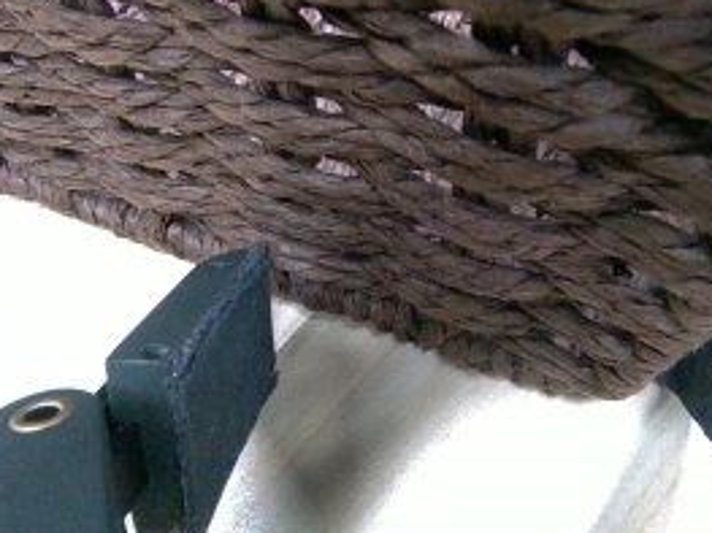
The camera sees the basket at 453,125 at a depth of 6.1 cm.
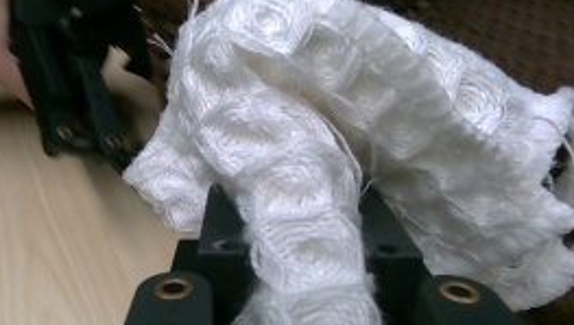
The camera sees the cloth at 348,190 at a depth of 8.7 cm.
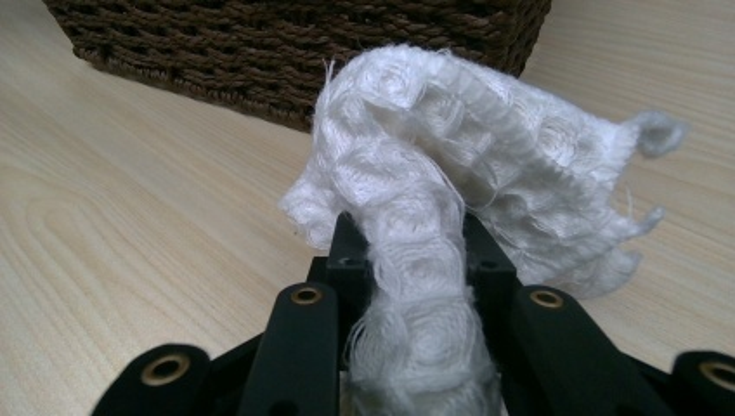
The camera sees the point at 647,191 at a depth of 16.6 cm.
